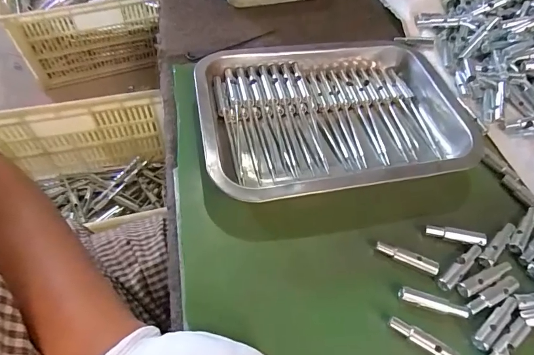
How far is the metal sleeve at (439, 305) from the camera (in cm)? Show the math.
Opposite edges: (398, 292), (470, 315)
Real span ≈ 5.9 cm
Span in pixels = √((470 - 398)² + (315 - 292)²) = 76 px
Focal length ≈ 370 px
Distance = focal length · real span / span in pixels = 370 · 5.9 / 76 = 28.7 cm
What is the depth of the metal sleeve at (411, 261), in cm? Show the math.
Opposite edges: (375, 243), (439, 271)
Real span ≈ 5.8 cm
Span in pixels = √((439 - 375)² + (271 - 243)²) = 70 px
Distance = focal length · real span / span in pixels = 370 · 5.8 / 70 = 30.7 cm
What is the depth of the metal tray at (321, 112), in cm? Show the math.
Opposite edges: (203, 159), (476, 123)
Real span ≈ 28.0 cm
Span in pixels = √((476 - 203)² + (159 - 123)²) = 275 px
Distance = focal length · real span / span in pixels = 370 · 28.0 / 275 = 37.7 cm
